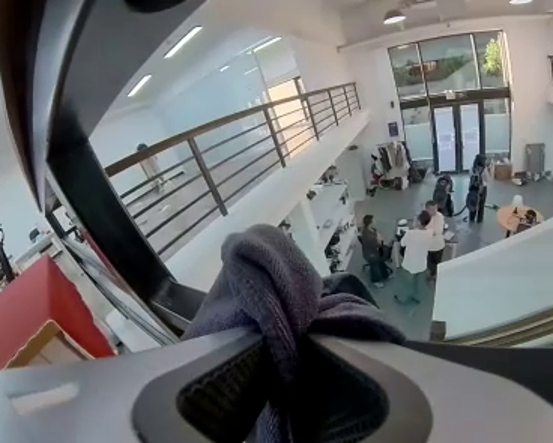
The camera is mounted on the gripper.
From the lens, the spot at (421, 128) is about 6.0 metres away.
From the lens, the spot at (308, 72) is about 4.1 metres away.
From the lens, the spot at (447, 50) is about 4.4 metres away.
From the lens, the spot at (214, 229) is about 2.0 metres away.
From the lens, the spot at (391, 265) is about 4.0 metres away.
